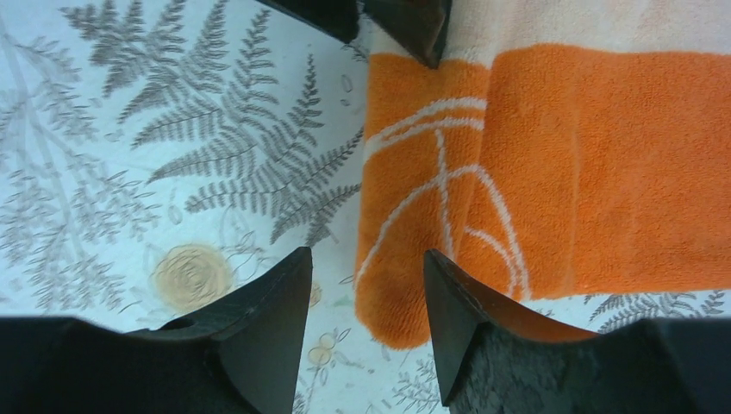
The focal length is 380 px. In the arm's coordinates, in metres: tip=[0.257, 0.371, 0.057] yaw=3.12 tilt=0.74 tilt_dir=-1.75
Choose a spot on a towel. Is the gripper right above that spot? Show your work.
Towel: pixel (549, 146)
Spot straight below the gripper: (361, 243)
Gap right in the picture ≈ 0.096 m
Gap up in the picture ≈ 0.044 m
Picture right, in the arm's axes = (cos(yaw), sin(yaw)) = (cos(3.12), sin(3.12)) = (-1.000, 0.022)
Picture up, in the arm's axes = (-sin(yaw), cos(yaw)) = (-0.022, -1.000)
Move = gap right × picture right + gap up × picture up = 0.096 × (-1.000, 0.022) + 0.044 × (-0.022, -1.000) = (-0.097, -0.042) m
Target = tip + move = (0.257, 0.371) + (-0.097, -0.042) = (0.160, 0.329) m
Distance to move = √((-0.097)² + (-0.042)²) = 0.106 m
Lined up (within 0.02 m)? 0.106 ≥ 0.02, so no
